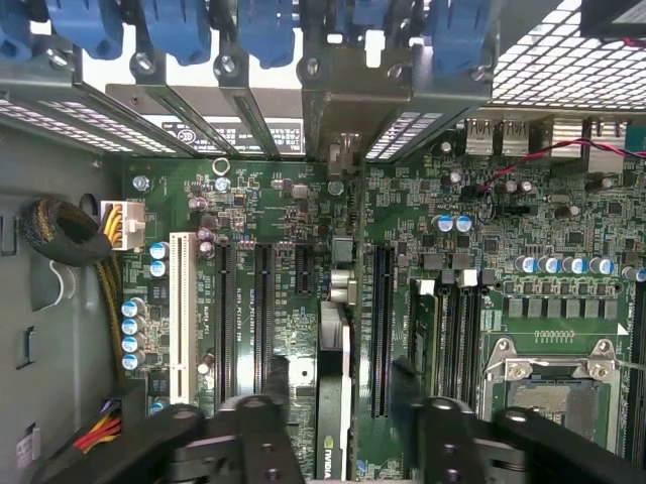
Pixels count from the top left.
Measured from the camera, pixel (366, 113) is 0.11 m away.
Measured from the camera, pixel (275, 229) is 0.21 m away.
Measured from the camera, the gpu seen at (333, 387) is 0.14 m away.
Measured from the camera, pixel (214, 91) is 0.10 m away.
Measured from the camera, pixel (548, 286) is 0.21 m away.
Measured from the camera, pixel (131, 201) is 0.20 m away.
